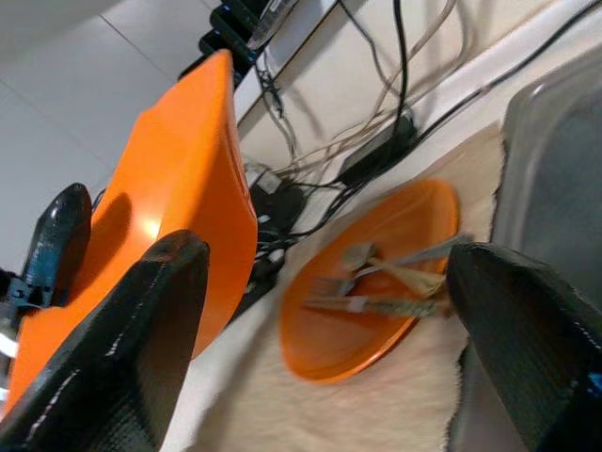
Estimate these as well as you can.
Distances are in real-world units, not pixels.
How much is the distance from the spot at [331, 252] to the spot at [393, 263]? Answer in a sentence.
That's roughly 13.9 cm.
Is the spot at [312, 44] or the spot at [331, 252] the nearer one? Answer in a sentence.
It's the spot at [331, 252].
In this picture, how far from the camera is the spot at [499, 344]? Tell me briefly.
Depth: 7.8 cm.
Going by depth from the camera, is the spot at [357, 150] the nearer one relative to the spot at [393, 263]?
no
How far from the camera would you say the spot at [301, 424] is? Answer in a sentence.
Its depth is about 29.7 cm.
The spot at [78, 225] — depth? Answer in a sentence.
It's about 23.5 cm away.
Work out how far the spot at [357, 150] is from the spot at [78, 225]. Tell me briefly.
About 44.8 cm.
